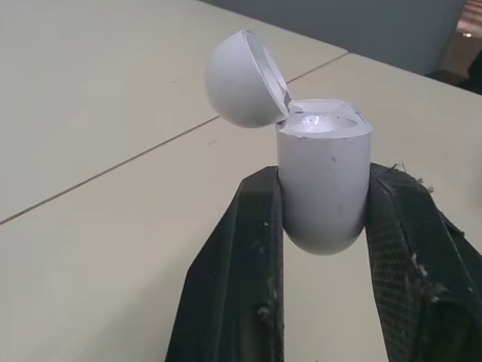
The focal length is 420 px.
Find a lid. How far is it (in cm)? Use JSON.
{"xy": [246, 87], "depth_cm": 8.8}
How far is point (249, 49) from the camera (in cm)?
8.7
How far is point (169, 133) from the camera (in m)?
0.326
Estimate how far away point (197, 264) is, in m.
0.067
